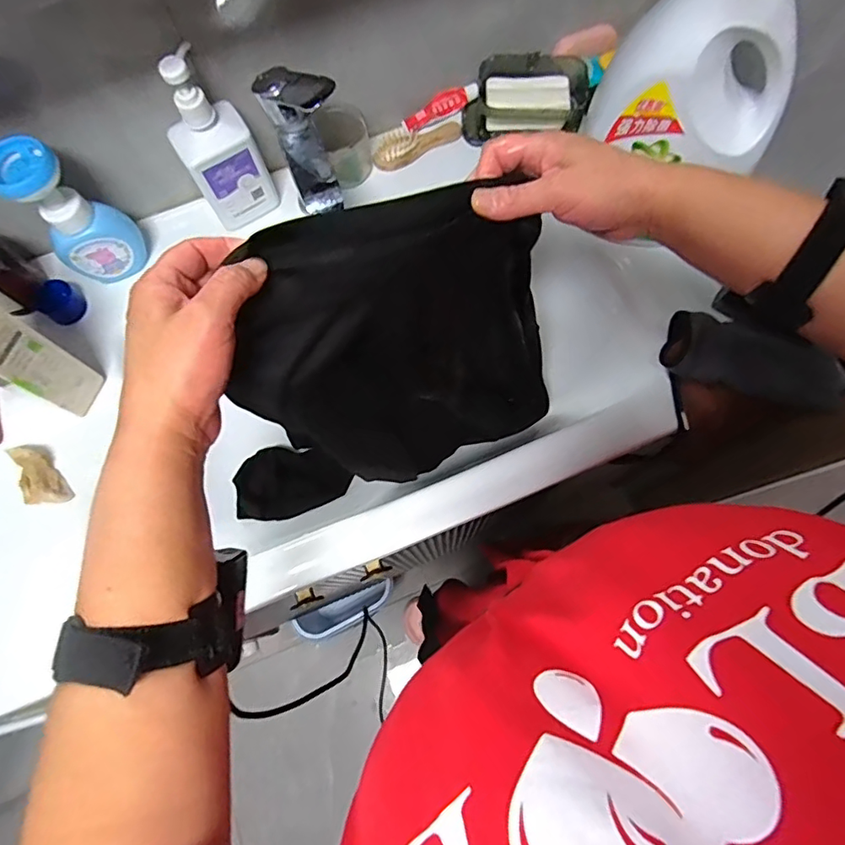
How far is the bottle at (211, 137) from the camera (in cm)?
57.8
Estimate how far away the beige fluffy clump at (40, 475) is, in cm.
56.6
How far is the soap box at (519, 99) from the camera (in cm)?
67.1
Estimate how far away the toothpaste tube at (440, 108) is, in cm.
69.1
